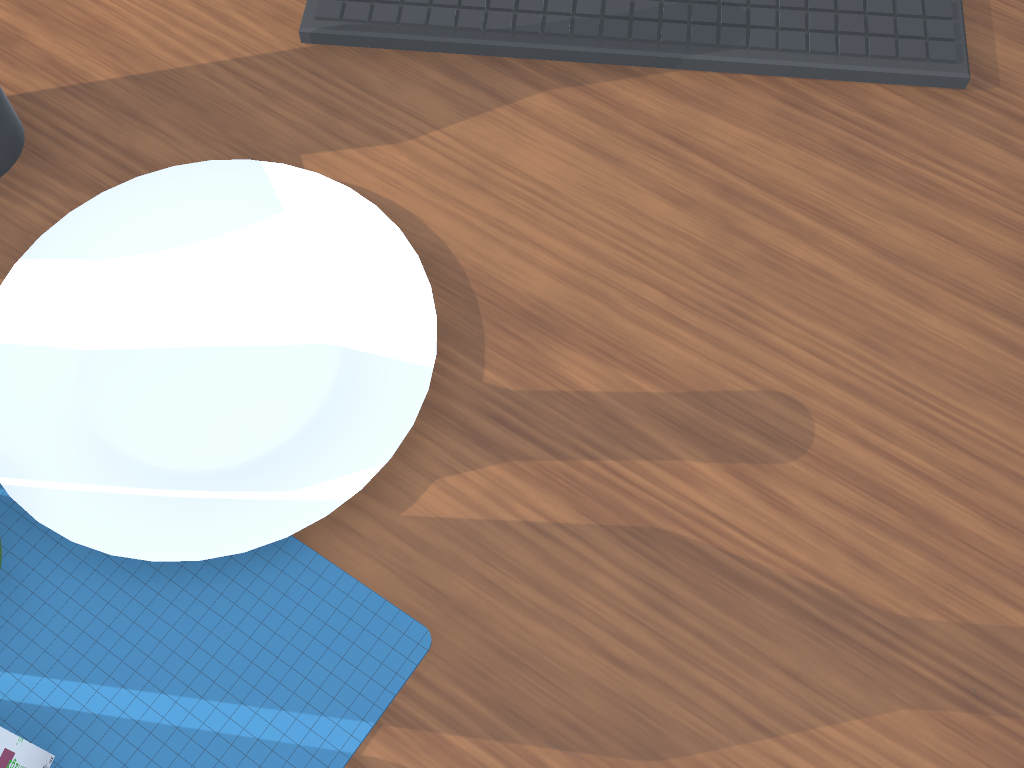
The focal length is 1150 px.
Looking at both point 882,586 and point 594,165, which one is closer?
point 882,586

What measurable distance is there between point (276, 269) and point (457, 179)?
12.6 centimetres

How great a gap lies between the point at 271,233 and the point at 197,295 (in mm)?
57

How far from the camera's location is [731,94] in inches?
29.19

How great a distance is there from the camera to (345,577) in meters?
0.587

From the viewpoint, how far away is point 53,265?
2.188 ft

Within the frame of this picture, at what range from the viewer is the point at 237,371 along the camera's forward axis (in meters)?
0.641

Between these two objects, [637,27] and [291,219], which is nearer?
[291,219]

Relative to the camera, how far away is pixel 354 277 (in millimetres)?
664

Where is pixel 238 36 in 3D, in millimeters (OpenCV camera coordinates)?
(-184, -234, 773)

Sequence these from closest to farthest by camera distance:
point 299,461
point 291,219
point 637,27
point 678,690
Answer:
point 678,690
point 299,461
point 291,219
point 637,27

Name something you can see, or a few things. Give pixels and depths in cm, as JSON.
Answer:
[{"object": "plate", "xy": [209, 359], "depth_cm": 64.5}]

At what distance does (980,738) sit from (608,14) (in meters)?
0.487

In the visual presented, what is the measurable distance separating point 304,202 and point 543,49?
7.52 inches

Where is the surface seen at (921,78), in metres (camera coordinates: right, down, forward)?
(0.261, -0.195, 0.734)

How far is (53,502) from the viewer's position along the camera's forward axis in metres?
0.594

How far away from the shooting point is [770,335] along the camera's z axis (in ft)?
2.147

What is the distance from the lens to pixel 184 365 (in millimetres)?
643
